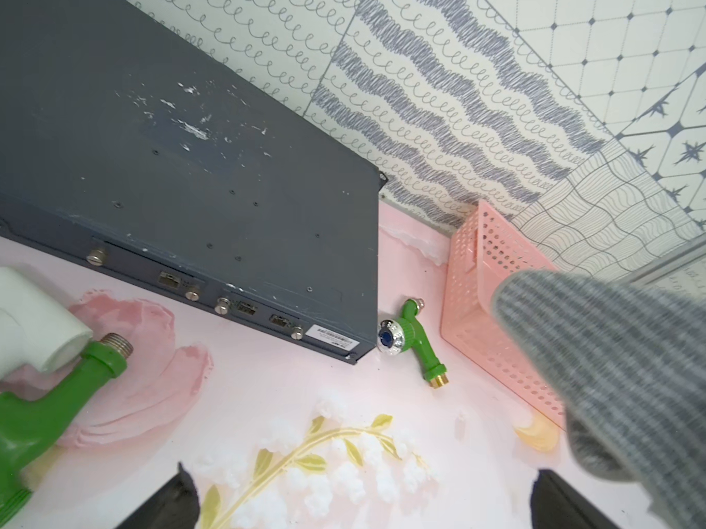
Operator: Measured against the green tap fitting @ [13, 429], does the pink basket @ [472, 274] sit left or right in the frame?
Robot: right
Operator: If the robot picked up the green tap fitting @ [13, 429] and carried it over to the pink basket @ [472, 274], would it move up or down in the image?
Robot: up
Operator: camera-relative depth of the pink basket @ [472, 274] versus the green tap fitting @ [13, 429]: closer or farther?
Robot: farther
